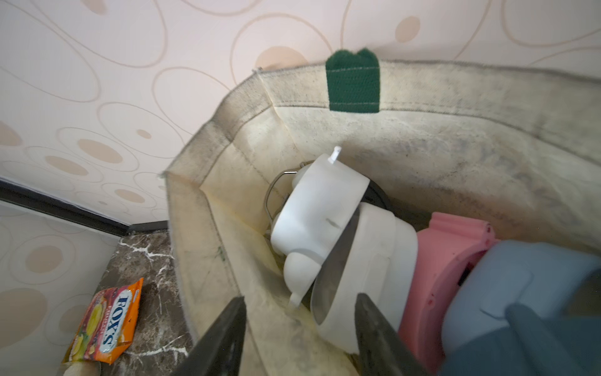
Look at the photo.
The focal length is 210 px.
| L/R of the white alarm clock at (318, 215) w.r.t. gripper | right |
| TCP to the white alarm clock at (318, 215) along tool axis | 5.6 centimeters |
